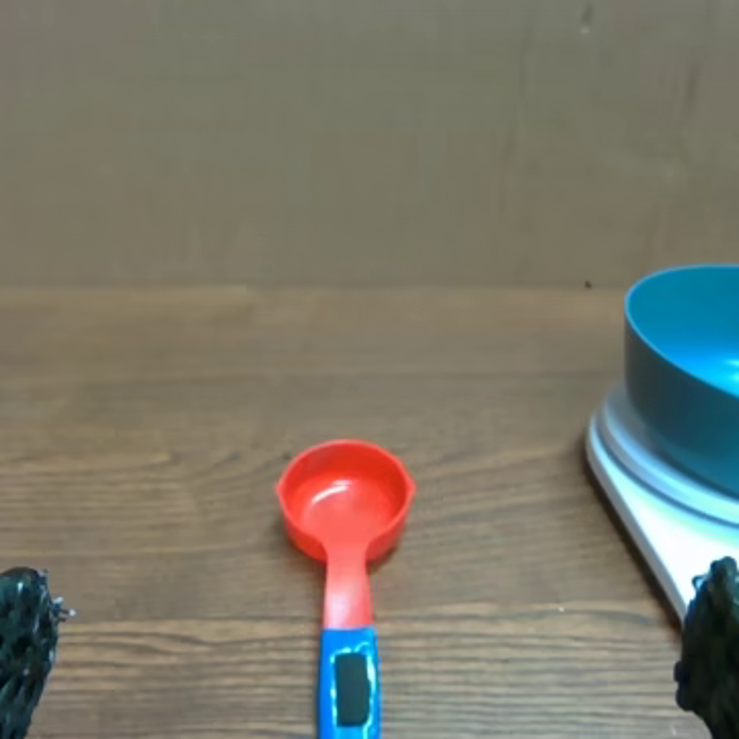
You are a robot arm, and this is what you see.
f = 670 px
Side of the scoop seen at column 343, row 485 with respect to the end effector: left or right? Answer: left
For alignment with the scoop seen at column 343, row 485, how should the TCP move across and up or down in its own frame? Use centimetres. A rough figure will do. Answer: left 2, then down 14
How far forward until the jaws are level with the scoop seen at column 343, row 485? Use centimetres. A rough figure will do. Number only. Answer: 22
